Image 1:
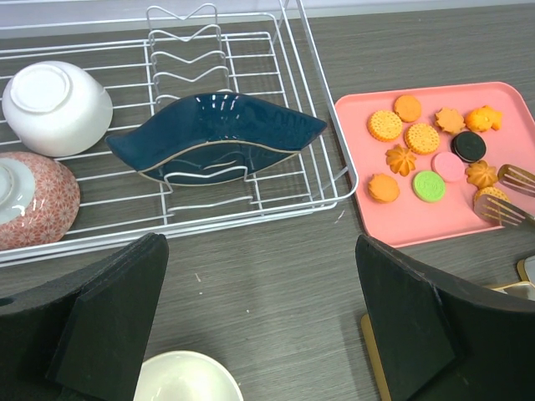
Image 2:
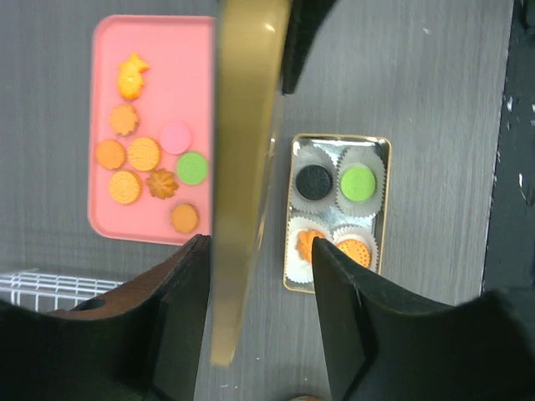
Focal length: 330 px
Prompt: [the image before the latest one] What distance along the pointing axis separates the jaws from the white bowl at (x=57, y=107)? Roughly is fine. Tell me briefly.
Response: 207 mm forward.

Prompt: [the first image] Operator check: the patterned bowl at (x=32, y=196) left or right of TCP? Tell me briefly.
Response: From what I can see, left.

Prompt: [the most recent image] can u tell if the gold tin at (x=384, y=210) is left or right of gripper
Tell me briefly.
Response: Right.

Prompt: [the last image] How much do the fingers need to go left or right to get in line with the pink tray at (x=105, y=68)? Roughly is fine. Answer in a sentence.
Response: My estimate is 222 mm left.

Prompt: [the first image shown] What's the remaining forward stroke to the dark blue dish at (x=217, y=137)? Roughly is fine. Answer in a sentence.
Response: It's 140 mm.

